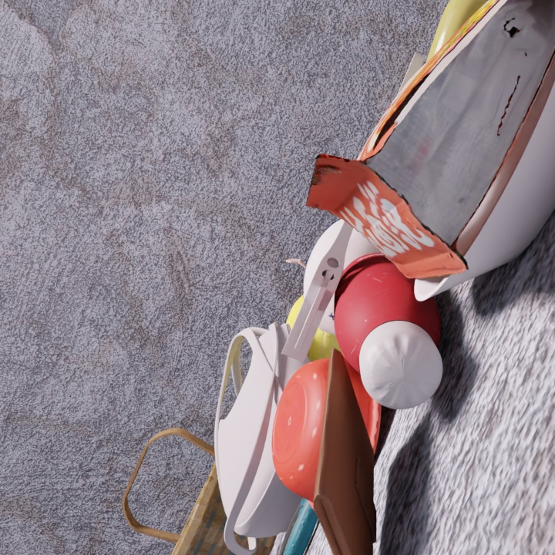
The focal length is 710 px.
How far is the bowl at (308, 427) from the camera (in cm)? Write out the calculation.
Edge pixels: (276, 473), (366, 391)
Real size across the view ≈ 9.4 cm
Apparent size = sqrt((366 - 276)^2 + (473 - 391)^2) = 122 px
Distance from the camera = focal length * real size / apparent size = 710 * 9.4 / 122 = 54.7 cm
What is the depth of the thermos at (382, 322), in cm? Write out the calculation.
Edge pixels: (382, 255), (383, 407)
Real size across the view ≈ 10.2 cm
Apparent size = sqrt((383 - 382)^2 + (407 - 255)^2) = 152 px
Distance from the camera = focal length * real size / apparent size = 710 * 10.2 / 152 = 47.6 cm
